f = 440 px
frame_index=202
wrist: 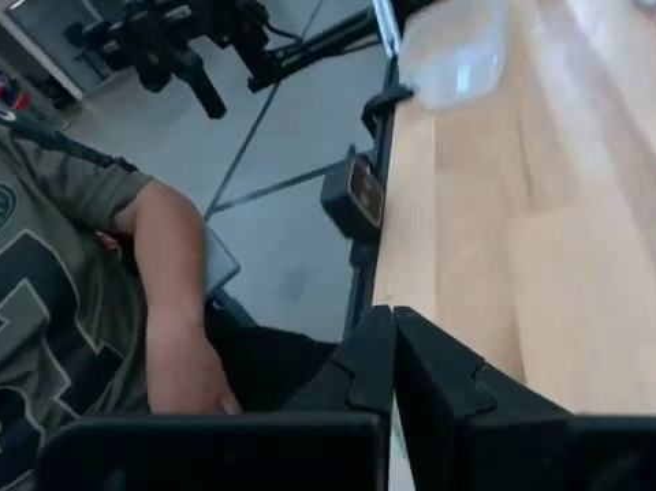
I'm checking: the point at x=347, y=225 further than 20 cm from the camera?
Yes
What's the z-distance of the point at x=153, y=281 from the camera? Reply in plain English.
Depth: 52.1 cm.
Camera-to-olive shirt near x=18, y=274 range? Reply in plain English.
The camera is 48.8 cm from the olive shirt near x=18, y=274.
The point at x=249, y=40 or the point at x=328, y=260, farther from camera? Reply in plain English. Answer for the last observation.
The point at x=328, y=260, by depth.
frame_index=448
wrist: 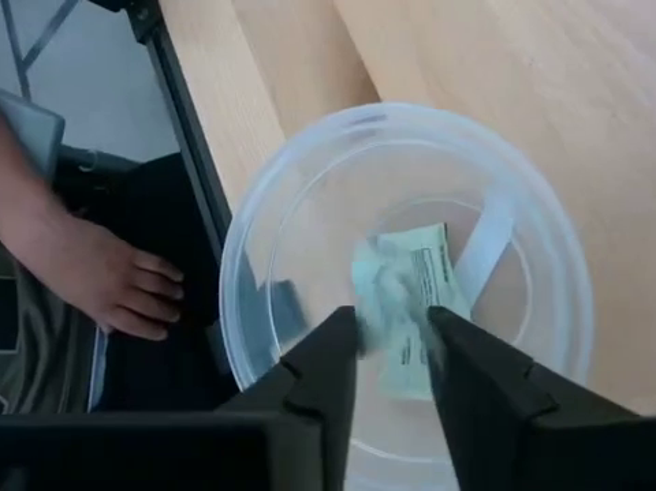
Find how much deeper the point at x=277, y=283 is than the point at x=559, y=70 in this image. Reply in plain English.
Looks like 6.4 cm.
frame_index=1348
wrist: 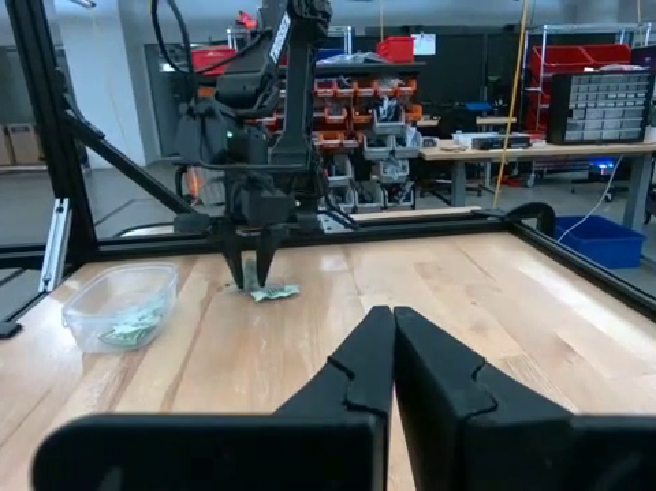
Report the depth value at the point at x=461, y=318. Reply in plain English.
Depth: 48.2 cm.
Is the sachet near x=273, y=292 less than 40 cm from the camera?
No
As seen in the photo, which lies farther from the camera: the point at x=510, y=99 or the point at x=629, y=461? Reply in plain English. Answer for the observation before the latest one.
The point at x=510, y=99 is deeper.
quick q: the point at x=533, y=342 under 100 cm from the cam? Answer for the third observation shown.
Yes
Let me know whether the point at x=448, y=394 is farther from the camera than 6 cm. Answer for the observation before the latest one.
Yes
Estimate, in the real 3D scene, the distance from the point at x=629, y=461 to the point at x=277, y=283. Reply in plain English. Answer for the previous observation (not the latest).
I'd say 16.9 cm.
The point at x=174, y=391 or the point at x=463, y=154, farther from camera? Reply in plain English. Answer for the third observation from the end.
The farther one is the point at x=174, y=391.
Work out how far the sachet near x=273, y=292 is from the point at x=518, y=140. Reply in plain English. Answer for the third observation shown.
Roughly 224.0 cm in a straight line.
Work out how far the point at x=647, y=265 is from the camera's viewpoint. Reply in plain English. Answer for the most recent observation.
250.3 cm or so.
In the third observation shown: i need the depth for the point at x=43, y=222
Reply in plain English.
Its depth is about 323.7 cm.
